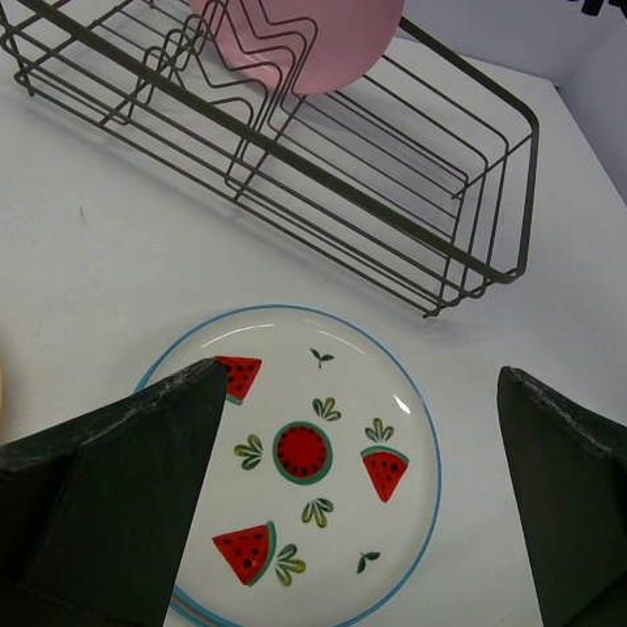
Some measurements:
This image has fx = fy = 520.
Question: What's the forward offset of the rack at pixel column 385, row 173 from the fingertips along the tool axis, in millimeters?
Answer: 375

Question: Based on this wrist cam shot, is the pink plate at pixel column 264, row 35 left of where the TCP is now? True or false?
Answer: True

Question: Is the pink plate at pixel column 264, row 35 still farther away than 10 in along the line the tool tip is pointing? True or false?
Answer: True

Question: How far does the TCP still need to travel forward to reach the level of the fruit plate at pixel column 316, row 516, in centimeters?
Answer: 2.8

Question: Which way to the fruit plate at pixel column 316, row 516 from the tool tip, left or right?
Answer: left

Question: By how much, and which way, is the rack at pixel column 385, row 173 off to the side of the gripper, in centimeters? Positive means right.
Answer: +1.0

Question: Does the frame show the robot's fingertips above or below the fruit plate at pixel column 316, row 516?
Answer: Above

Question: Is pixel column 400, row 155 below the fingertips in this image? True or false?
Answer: False

